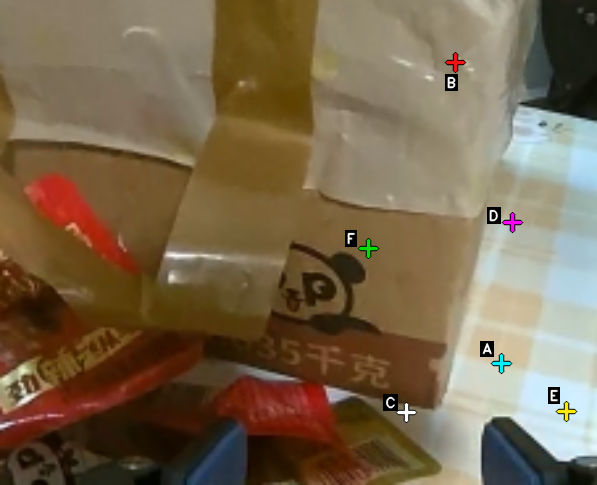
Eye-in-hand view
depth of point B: 15.9 centimetres.
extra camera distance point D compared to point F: 13.0 centimetres.
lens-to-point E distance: 23.1 centimetres.
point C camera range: 23.5 centimetres.
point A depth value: 25.2 centimetres.
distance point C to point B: 13.0 centimetres.
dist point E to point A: 3.3 centimetres.
